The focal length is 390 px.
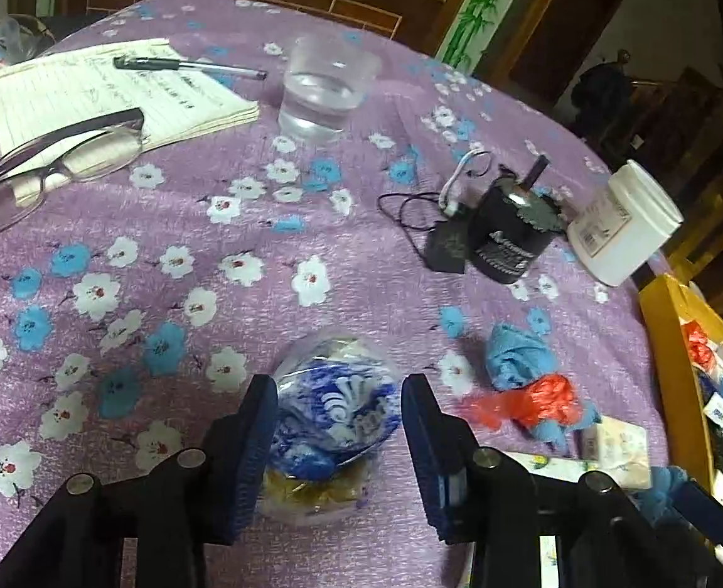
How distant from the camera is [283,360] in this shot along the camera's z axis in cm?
15.7

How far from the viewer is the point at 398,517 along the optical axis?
0.146 m

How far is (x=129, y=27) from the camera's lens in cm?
29.5

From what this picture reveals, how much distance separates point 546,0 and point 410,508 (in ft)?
4.389

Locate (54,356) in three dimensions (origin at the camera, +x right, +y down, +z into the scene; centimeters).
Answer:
(-12.9, 2.8, 12.4)

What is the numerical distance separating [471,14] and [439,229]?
3.985ft

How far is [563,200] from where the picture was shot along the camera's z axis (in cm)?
41.5

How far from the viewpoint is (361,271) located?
0.715ft

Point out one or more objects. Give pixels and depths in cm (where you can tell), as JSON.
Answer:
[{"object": "cable", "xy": [450, 192]}, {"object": "purple floral tablecloth", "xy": [118, 225], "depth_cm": 17.2}]

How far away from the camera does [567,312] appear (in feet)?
0.898

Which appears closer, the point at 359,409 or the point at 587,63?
the point at 359,409

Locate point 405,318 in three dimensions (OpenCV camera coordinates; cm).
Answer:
(2.4, 1.3, 21.0)

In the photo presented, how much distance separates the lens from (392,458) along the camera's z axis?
16.1 centimetres

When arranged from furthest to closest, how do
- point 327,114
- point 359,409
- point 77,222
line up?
point 327,114, point 77,222, point 359,409

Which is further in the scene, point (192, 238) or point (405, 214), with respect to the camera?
point (405, 214)

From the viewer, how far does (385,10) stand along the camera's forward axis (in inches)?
34.82

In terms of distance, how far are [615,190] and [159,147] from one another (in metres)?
0.381

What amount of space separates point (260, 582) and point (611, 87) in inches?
135.08
